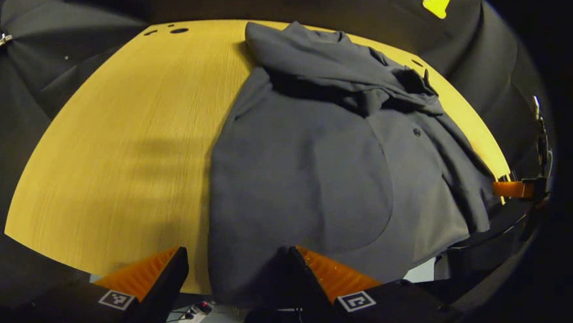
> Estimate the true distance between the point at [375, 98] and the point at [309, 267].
26.5 cm
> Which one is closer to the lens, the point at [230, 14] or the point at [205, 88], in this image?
the point at [205, 88]
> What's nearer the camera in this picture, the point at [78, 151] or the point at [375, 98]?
the point at [78, 151]
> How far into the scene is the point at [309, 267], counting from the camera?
11.0 cm
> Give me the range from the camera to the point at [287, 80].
28.5 cm
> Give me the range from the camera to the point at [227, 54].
33.4 cm
